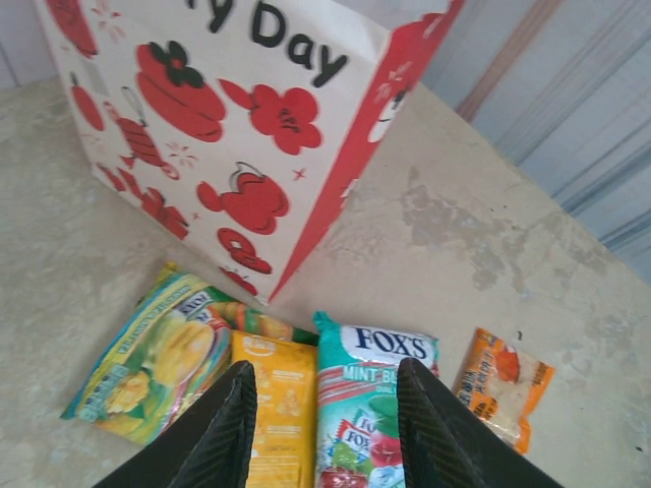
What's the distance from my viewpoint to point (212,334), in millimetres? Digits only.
301
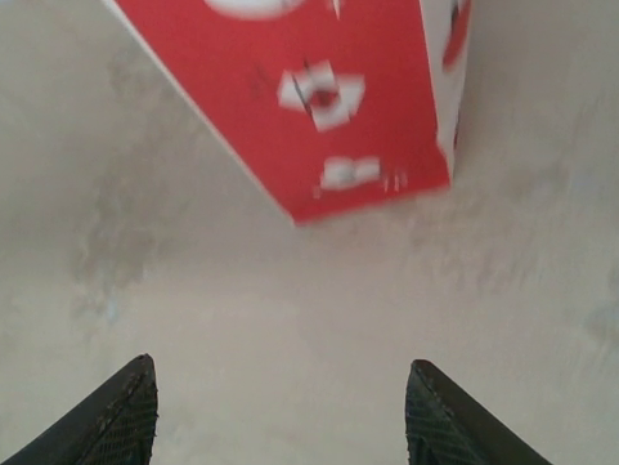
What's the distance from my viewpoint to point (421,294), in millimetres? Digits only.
310
